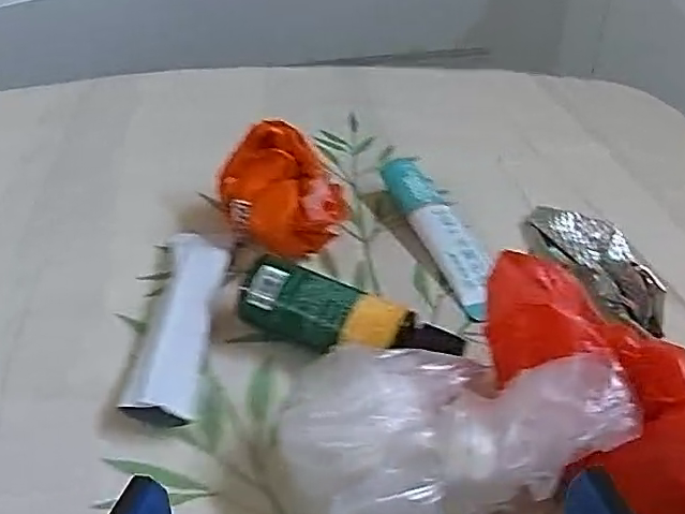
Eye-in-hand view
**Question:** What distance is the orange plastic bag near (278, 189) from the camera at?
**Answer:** Estimated at 22.9 centimeters.

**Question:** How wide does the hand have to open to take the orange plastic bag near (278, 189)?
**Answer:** About 4.1 centimeters across.

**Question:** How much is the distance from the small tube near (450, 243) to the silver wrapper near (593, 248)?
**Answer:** I get 5.7 centimeters.

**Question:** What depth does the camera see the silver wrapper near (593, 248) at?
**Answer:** 24.6 centimeters, roughly.

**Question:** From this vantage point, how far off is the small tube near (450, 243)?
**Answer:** 24.6 centimeters.

